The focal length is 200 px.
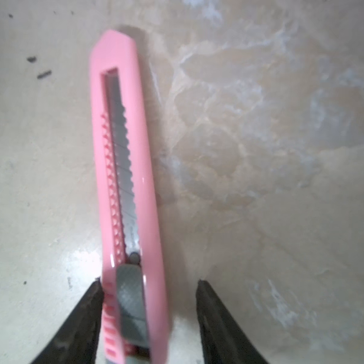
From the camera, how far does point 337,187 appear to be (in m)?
0.10

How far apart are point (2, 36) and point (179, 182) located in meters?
0.12

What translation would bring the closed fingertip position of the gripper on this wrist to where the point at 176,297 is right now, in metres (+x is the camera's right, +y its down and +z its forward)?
(0.011, 0.004, 0.008)

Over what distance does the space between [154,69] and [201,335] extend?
0.12m

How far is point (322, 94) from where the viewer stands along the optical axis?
3.69 inches

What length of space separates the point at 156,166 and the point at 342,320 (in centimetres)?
10.1

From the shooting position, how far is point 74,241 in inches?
4.06

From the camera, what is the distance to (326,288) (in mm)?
98

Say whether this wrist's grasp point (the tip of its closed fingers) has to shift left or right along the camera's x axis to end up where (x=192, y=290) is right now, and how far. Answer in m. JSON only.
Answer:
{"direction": "right", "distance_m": 0.019}

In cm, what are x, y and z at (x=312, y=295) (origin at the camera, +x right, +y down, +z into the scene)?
(5.5, 4.6, 9.9)

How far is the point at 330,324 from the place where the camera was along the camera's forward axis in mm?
99

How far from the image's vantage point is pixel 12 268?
107 millimetres

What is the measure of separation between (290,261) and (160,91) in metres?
0.09

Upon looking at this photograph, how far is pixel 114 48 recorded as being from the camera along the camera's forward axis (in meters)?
0.09

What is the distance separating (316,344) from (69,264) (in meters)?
0.12

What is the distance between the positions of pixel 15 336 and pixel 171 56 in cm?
17.1

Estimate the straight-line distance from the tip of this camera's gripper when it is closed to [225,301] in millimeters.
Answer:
35

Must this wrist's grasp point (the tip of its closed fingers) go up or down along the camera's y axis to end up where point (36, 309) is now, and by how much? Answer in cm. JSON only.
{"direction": "down", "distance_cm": 2.0}

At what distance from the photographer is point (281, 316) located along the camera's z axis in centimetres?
10.0

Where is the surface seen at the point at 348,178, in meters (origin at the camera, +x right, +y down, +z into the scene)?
(0.067, -0.001, 0.095)

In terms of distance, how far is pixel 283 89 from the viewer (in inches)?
3.71

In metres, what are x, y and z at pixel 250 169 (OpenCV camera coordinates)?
(0.029, -0.005, 0.097)
